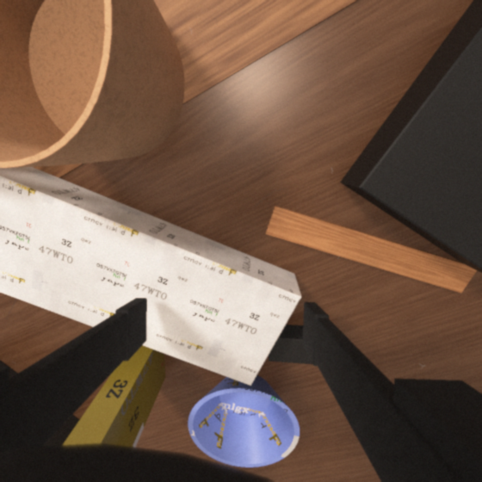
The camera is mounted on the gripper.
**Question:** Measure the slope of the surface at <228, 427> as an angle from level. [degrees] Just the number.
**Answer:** 59

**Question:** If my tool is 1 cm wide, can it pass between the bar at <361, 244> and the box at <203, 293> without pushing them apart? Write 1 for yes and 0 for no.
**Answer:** 1

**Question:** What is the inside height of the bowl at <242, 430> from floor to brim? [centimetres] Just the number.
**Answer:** 3

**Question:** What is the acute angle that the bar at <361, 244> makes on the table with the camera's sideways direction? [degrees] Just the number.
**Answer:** 16

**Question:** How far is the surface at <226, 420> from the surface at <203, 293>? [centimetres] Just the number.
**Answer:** 14

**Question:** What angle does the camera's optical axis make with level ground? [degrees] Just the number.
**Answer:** 71

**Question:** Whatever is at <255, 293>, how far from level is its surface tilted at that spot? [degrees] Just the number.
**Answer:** 0

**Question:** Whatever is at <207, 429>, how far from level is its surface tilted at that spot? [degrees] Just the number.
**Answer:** 59

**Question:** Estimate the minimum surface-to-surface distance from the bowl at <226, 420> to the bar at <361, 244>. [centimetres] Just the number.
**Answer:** 11

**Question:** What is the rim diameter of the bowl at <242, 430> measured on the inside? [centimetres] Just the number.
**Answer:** 8

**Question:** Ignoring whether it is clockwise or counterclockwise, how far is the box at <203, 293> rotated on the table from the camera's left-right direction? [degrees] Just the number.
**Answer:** 22

